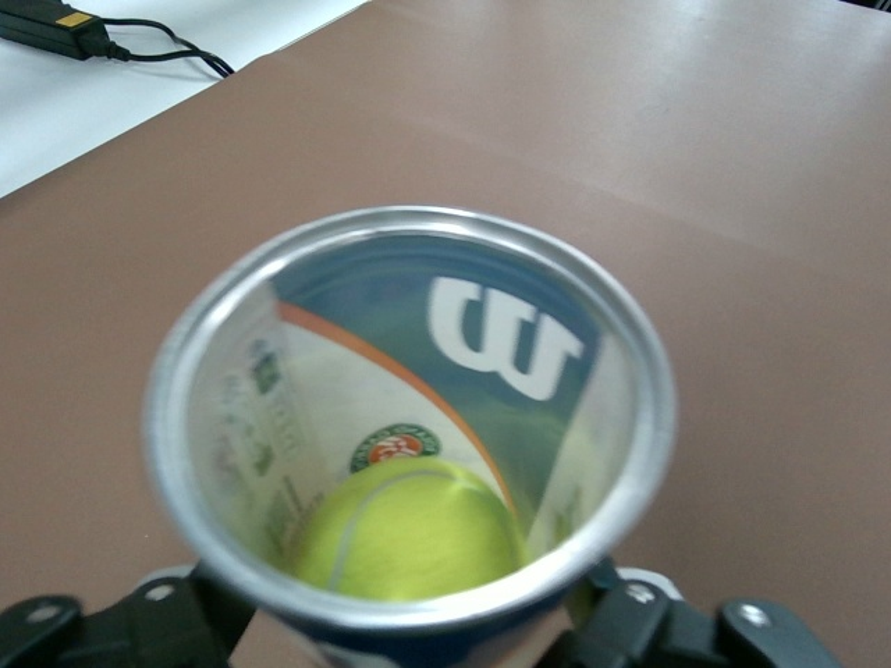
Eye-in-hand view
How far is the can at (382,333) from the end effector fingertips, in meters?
Looks like 0.065 meters.
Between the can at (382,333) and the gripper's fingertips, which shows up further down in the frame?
In the frame, the gripper's fingertips appear further down.
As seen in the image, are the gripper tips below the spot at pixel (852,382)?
Yes.
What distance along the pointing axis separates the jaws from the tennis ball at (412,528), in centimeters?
Looks like 0.5 centimeters.
